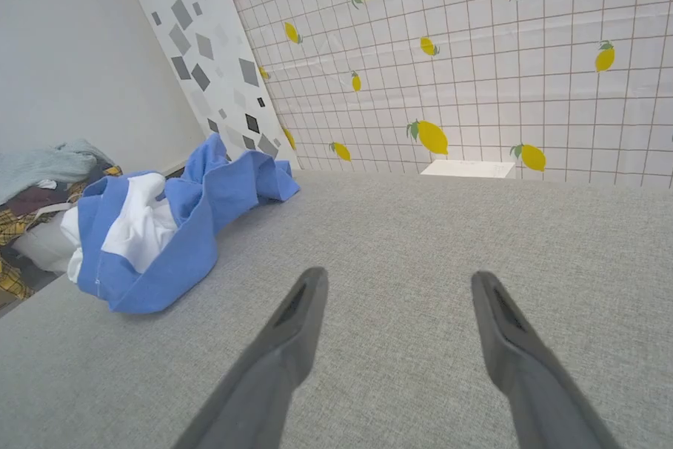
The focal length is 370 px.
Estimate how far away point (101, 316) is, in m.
0.307
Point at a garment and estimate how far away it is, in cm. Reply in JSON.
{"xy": [144, 264], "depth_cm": 29.0}
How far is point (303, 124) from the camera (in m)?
1.198
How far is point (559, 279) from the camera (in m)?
0.218
